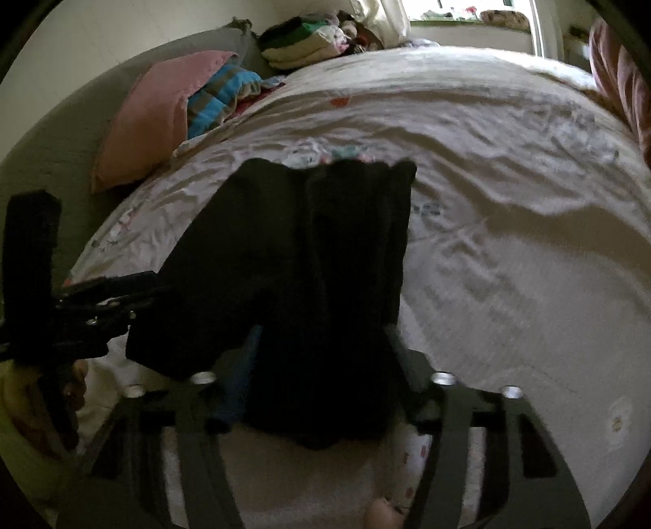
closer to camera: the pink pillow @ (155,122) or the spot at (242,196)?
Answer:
spot at (242,196)
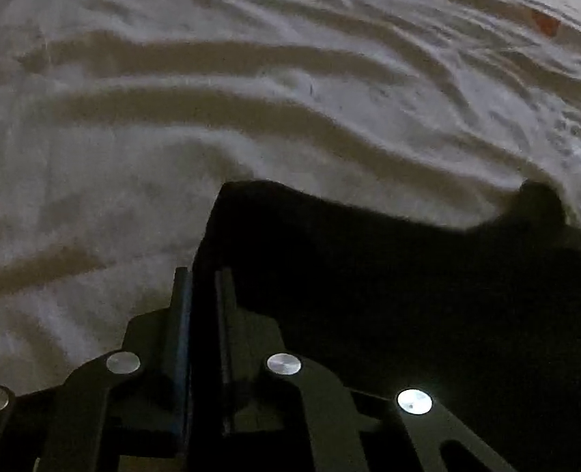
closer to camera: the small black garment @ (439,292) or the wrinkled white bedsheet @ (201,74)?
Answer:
small black garment
